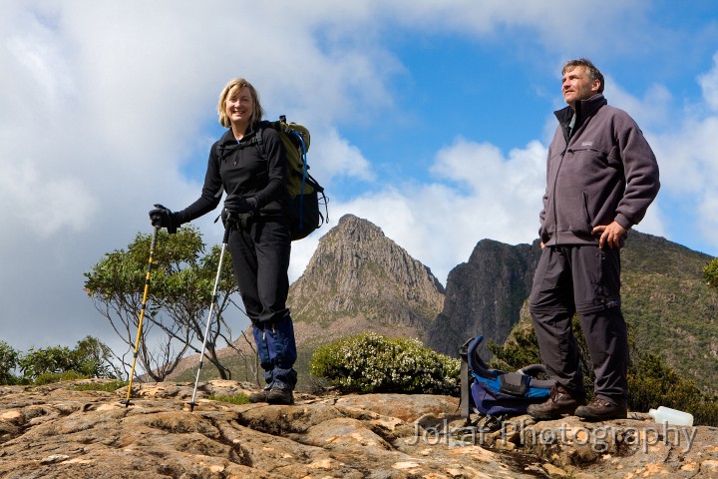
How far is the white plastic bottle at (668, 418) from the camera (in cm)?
546.1
